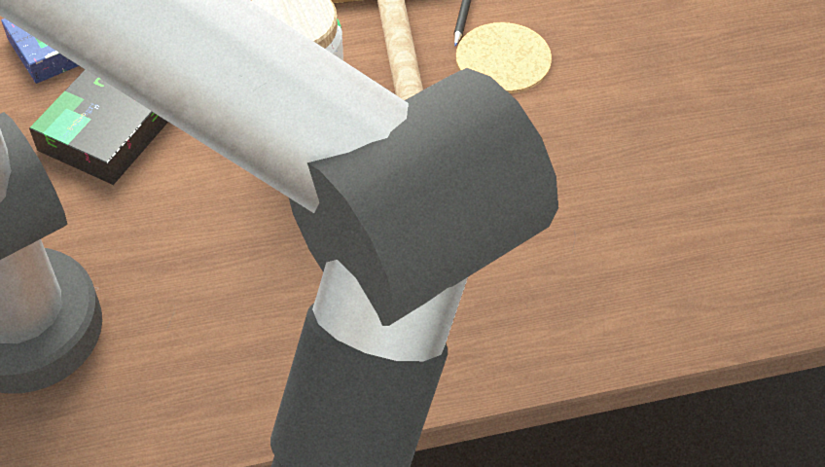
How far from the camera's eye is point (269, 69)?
1.781 ft

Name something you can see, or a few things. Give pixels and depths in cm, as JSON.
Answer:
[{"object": "box", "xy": [95, 128], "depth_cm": 104.5}]

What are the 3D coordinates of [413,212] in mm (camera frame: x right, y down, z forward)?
(1, -9, 537)

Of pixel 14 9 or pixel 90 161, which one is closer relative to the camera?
pixel 14 9

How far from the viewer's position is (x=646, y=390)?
942 mm

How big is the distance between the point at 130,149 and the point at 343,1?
0.258 meters

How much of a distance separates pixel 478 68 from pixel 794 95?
0.283 m

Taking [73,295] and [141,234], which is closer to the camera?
[73,295]

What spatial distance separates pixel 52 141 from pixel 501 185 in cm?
59.7

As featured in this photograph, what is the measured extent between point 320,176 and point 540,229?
114 mm

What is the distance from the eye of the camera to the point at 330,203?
1.805 feet

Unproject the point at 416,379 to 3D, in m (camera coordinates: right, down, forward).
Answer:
(0.002, 0.069, 0.588)

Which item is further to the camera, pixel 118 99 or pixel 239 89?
pixel 118 99

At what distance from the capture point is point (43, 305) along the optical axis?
35.56 inches

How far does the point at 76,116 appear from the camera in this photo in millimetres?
1053

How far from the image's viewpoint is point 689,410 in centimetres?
184.6

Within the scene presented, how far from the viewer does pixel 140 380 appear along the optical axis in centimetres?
93.6

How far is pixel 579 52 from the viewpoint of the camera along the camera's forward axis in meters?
1.144
